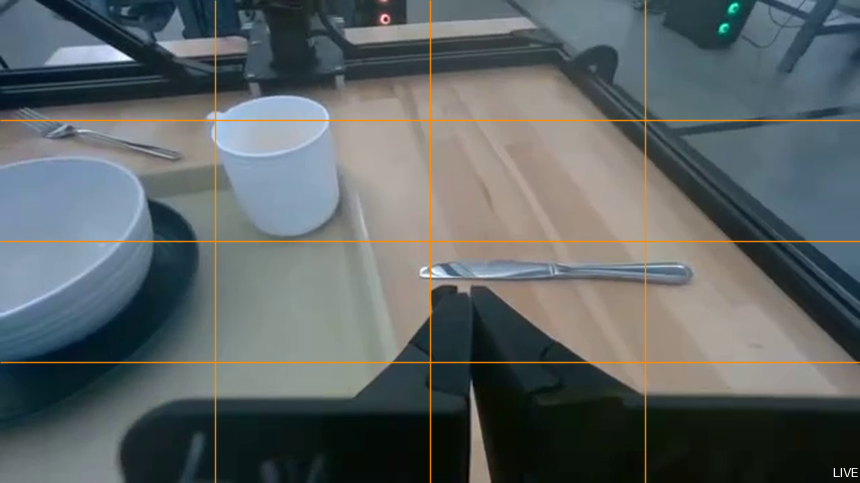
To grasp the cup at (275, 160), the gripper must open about 8.2 cm.
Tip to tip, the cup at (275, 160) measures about 11.6 cm.
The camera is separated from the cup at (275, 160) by 30.3 cm.
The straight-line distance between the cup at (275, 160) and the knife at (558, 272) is 23.2 cm.
